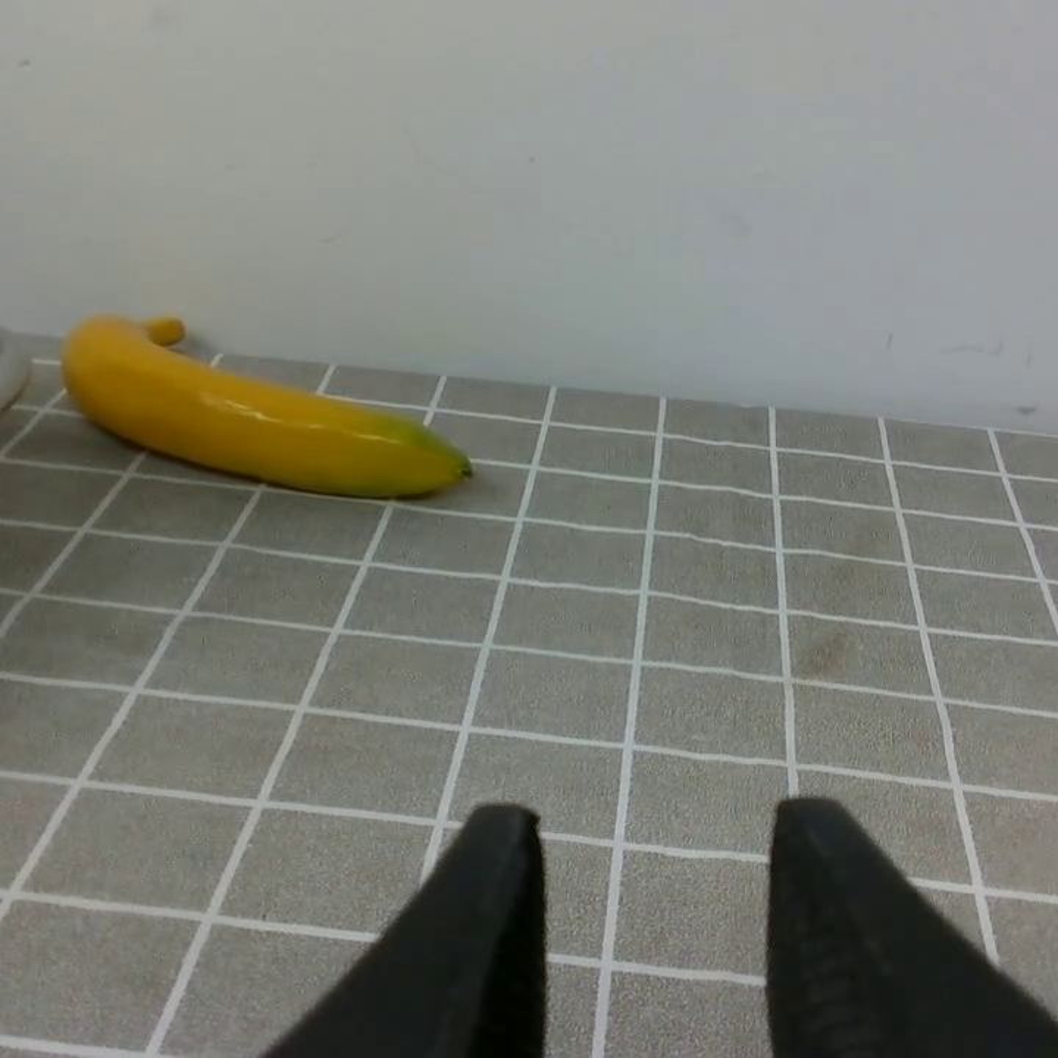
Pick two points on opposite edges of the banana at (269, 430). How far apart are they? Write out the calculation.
Actual span ≈ 15.6 cm
Edges: (67, 343), (419, 495)
Span in pixels = √((419 − 67)² + (495 − 343)²) = 383 px
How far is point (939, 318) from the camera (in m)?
0.575
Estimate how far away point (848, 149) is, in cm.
53.6
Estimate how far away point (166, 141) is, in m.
0.553
